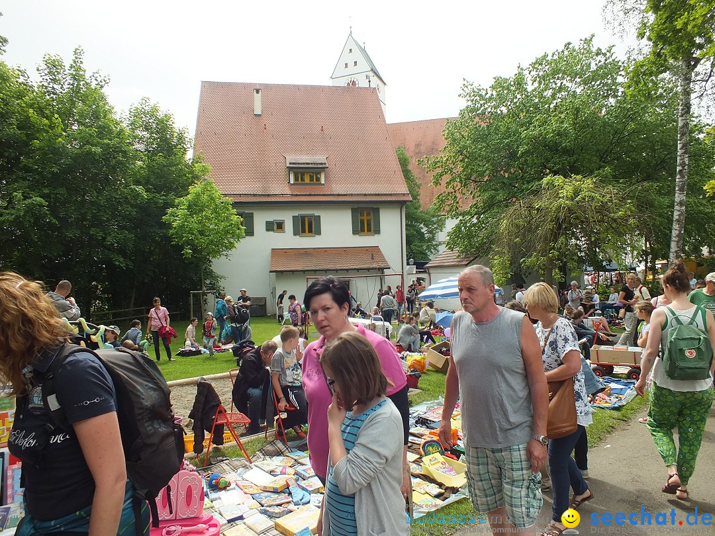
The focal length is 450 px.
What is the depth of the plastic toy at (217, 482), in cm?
477.0
